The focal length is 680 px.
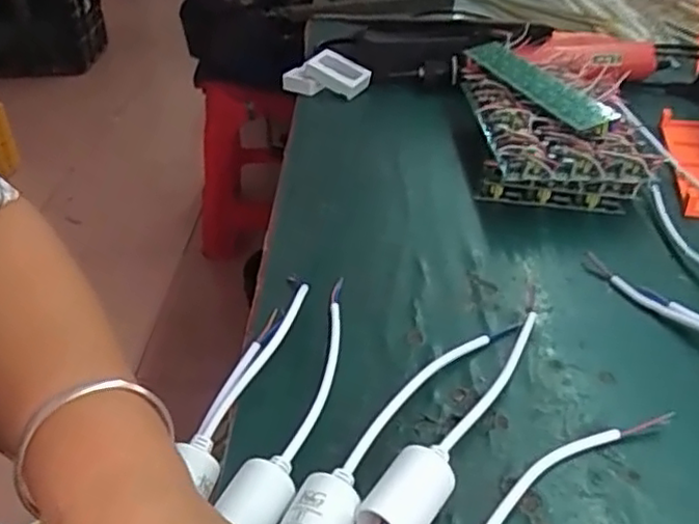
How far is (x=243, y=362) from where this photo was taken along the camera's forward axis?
0.39 meters

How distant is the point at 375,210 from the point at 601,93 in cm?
20.7

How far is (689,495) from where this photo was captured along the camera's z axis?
32.1 centimetres

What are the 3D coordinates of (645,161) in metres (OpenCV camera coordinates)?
(0.214, -0.073, 0.510)

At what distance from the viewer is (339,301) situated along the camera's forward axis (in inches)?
17.07

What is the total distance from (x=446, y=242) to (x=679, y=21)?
0.61 metres

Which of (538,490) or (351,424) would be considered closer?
(538,490)

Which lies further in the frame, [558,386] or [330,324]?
[330,324]

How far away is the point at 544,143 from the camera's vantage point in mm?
517

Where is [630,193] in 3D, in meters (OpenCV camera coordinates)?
(0.205, -0.050, 0.514)

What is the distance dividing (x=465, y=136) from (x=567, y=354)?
297 millimetres

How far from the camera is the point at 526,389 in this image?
0.37m

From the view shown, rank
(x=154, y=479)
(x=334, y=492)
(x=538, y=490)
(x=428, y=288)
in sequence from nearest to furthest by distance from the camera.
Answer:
(x=154, y=479) < (x=334, y=492) < (x=538, y=490) < (x=428, y=288)

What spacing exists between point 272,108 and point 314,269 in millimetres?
1234

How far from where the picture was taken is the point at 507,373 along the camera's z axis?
1.252 ft

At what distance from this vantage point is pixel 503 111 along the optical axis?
57.6 centimetres

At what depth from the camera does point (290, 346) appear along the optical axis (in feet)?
1.30

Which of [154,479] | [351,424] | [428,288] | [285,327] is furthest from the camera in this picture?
[428,288]

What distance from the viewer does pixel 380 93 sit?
74.2cm

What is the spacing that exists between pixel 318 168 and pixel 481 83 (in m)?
0.17

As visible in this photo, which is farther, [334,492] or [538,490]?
[538,490]

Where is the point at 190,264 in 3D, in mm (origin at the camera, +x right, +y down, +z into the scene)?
(-413, 5, 1747)

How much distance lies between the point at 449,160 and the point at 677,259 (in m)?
0.20
